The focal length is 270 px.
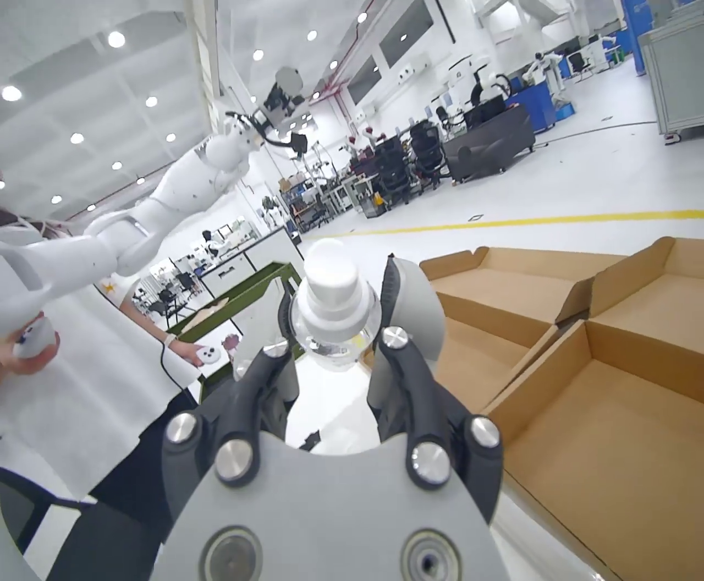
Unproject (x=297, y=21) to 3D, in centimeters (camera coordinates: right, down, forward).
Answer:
(-72.4, -468.2, 440.6)

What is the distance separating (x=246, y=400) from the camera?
7.2 cm

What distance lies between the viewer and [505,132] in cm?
288.6

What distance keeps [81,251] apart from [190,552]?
57.4cm

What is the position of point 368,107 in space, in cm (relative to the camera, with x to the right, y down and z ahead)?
(73.2, -435.5, 636.1)

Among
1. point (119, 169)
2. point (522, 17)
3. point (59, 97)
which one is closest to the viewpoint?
point (59, 97)

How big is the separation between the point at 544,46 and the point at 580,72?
2.565 ft

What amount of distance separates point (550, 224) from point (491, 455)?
7.014 ft

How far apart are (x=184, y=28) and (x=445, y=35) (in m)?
4.695

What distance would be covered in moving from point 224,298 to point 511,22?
6581mm

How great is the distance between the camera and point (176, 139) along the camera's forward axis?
5947 millimetres

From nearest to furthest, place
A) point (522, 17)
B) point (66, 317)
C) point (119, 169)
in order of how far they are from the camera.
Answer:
point (66, 317), point (522, 17), point (119, 169)

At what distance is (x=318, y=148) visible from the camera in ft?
21.513

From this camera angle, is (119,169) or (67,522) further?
(119,169)

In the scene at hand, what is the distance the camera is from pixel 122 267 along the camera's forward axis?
52.9 centimetres

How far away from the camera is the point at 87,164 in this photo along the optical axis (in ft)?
16.372

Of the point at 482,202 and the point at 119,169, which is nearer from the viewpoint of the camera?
the point at 482,202

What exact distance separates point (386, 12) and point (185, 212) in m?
7.381

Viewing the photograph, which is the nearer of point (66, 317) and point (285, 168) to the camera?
point (66, 317)

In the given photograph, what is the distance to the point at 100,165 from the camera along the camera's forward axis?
17.207ft

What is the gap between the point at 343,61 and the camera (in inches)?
241.99

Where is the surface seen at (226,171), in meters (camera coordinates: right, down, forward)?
(-0.259, -0.255, 0.600)

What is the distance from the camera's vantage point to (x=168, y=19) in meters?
3.395
